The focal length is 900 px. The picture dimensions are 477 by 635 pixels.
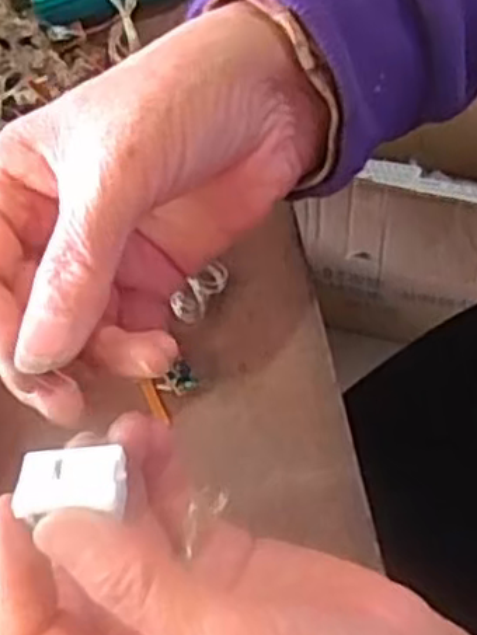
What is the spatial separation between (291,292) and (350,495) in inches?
3.25

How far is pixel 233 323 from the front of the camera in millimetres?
337

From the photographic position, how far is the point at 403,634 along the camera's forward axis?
0.235 metres

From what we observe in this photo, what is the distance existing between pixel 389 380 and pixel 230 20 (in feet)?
1.174

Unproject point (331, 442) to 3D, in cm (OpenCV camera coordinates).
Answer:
(3.2, 4.3, 31.0)

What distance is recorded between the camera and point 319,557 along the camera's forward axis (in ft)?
0.883

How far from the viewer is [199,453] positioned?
30.8 cm

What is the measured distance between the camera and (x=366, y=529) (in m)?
0.292

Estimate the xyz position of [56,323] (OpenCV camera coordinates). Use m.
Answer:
(-0.046, 0.002, 0.232)

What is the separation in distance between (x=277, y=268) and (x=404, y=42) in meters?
0.098

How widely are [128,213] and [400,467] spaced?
359 mm

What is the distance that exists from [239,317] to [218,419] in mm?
43

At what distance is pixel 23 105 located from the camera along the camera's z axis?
1.266 feet

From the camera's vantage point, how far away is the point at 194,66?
24.7 centimetres

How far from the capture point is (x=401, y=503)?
1.767 ft

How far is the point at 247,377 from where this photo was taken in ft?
1.063

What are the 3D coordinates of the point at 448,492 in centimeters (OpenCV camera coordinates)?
(12.5, 10.5, 53.5)

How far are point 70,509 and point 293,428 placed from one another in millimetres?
109
